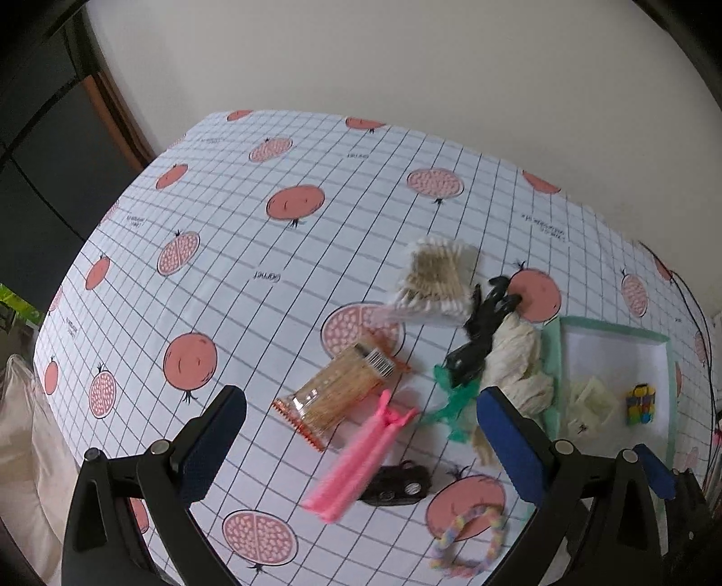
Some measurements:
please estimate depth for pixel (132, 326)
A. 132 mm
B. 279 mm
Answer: B
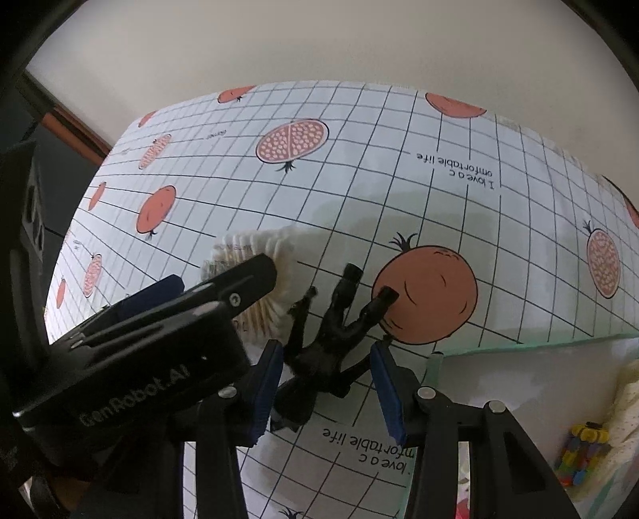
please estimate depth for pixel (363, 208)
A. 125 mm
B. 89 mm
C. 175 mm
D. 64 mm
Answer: C
